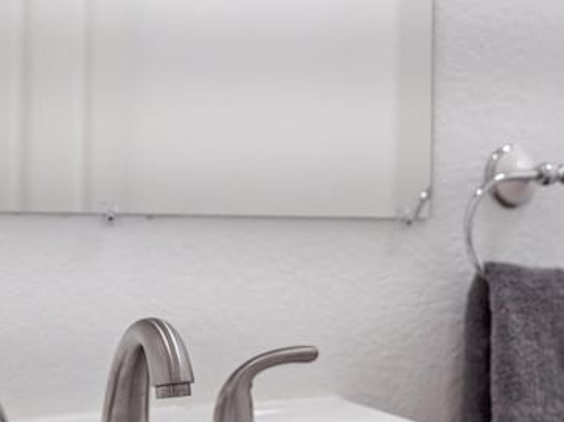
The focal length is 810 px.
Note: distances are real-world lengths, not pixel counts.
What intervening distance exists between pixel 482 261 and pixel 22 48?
24.4 inches

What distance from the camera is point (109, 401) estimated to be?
2.35 feet

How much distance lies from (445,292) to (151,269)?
390mm

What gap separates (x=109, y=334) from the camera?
850mm

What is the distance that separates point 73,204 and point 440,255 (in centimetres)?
47

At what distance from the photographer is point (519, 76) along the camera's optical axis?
43.3 inches

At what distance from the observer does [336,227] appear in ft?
3.22

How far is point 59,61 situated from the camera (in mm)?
849

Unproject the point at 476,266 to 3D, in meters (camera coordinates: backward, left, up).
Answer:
(-1.01, -0.24, -0.07)

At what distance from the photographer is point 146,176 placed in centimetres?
88

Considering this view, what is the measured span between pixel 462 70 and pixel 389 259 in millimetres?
268

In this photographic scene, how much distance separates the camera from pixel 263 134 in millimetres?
943

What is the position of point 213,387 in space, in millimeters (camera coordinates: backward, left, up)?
(-898, 77, -199)

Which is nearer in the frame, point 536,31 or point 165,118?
point 165,118

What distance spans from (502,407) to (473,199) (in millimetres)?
260

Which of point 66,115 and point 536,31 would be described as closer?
point 66,115

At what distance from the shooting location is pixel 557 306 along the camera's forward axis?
3.25 ft

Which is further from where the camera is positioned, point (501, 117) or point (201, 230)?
point (501, 117)

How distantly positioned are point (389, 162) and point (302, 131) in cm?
12

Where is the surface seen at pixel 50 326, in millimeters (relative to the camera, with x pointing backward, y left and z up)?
(-825, 241, -120)

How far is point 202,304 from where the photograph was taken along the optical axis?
0.90 meters
